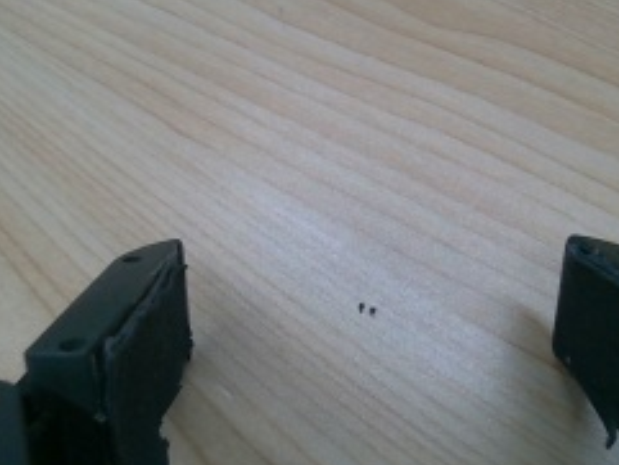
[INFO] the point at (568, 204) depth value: 12.1 cm
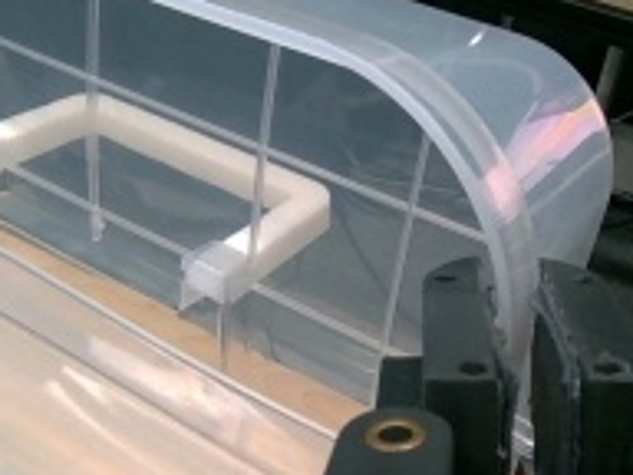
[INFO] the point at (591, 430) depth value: 7.4 cm
